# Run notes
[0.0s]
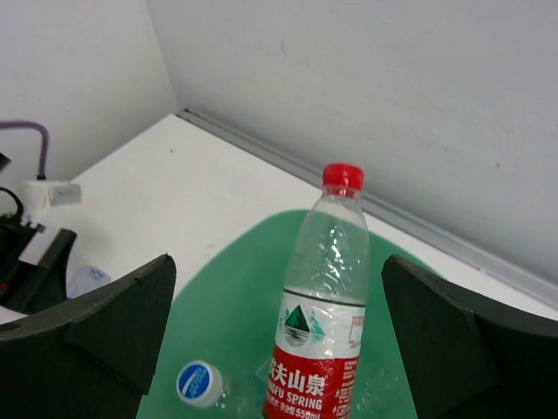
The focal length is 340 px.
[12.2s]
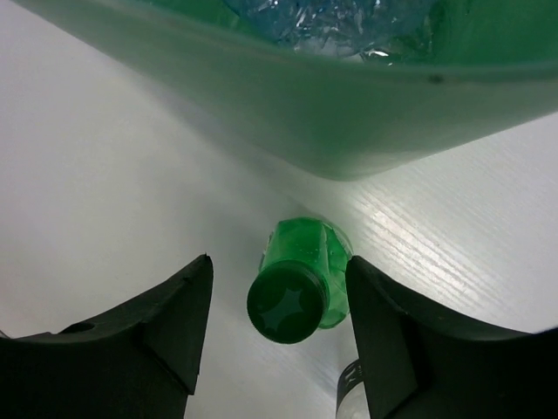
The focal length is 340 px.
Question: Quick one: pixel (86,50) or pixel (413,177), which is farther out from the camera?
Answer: Pixel (86,50) is the more distant one.

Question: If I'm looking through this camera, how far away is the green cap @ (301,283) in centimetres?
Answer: Roughly 12.4 centimetres.

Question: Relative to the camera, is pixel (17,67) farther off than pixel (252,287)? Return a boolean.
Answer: True

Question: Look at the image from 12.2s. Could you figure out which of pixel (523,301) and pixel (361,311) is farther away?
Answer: Pixel (523,301) is more distant.

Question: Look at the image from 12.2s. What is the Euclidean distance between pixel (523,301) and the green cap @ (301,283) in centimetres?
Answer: They're about 22.4 centimetres apart.

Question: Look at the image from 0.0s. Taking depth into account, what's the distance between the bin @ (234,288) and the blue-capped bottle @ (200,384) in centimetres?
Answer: About 8.1 centimetres.

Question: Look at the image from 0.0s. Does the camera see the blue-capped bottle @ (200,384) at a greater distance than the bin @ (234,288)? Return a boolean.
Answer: False

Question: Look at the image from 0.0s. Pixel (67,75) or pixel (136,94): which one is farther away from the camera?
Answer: I think pixel (136,94).

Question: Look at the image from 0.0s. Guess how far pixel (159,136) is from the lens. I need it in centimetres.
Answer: Roughly 77.2 centimetres.

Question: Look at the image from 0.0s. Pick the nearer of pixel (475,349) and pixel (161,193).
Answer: pixel (475,349)

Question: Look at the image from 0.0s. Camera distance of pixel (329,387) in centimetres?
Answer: That's 22.4 centimetres.

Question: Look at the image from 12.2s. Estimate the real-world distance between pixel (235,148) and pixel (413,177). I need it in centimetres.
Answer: 14.6 centimetres or so.

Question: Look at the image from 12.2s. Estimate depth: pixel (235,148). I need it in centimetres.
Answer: 28.9 centimetres from the camera.

